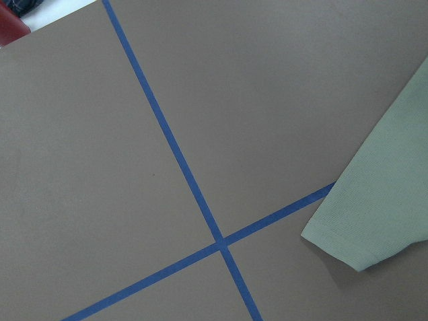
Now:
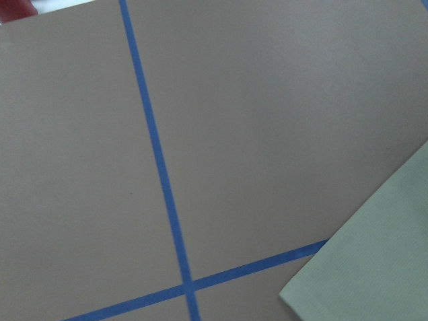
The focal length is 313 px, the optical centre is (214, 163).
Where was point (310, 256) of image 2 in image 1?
[322, 199]
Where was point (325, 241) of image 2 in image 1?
[333, 183]
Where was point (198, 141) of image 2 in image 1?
[204, 118]
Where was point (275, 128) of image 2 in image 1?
[271, 93]
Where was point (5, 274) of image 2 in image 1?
[61, 264]
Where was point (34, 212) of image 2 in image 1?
[74, 207]
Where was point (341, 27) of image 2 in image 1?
out of view
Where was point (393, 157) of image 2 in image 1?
[381, 97]
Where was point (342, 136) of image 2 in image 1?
[332, 88]
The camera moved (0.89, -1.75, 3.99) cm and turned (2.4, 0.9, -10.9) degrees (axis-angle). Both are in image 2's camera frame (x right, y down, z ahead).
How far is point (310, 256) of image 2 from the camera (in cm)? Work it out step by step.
Match in image 1: (322, 199)
Lens distortion: small
Without the rotation = (322, 199) rotated by (-2.4, -0.9, 10.9) degrees = (307, 231)
Disparity in y = 231 − 256 = -25 px
Pixels from centre = 231 − 163 = 68 px
Depth = (focal length × move down − pixels from centre × move ahead) / disparity = (313 × (-1.75) − 68 × 3.99) / (-25) = (-547.75 − 271.32) / (-25) = -819.07 / (-25) = 32.8 cm
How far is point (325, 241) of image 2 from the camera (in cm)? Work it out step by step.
Match in image 1: (333, 183)
Lens distortion: small
Without the rotation = (333, 183) rotated by (-2.4, -0.9, 10.9) degrees = (321, 218)
Disparity in y = 218 − 241 = -23 px
Pixels from centre = 218 − 163 = 55 px
Depth = (focal length × move down − pixels from centre × move ahead) / disparity = (313 × (-1.75) − 55 × 3.99) / (-23) = (-547.75 − 219.45) / (-23) = -767.2 / (-23) = 33.4 cm
